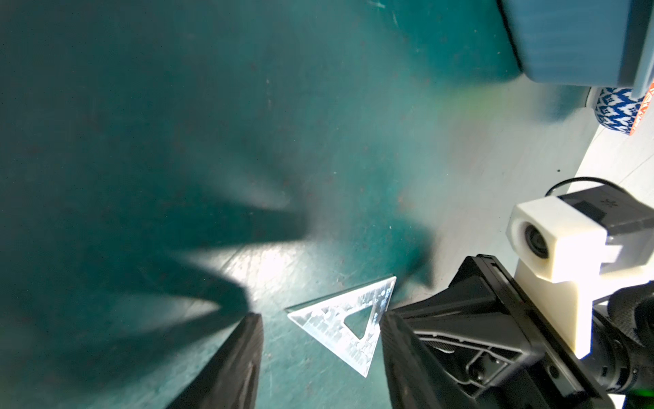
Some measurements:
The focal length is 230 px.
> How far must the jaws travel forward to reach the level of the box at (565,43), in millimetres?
94 mm.
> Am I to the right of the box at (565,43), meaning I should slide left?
Nope.
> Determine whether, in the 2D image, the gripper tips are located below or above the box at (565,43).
Below.
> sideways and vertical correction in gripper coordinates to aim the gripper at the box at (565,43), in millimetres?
141 mm right, 104 mm up.
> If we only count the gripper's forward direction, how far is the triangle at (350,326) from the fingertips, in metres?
0.037 m.
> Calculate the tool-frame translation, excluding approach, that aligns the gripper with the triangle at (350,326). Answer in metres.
0.017 m right, 0.051 m down.
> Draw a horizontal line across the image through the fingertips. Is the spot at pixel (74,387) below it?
Yep.
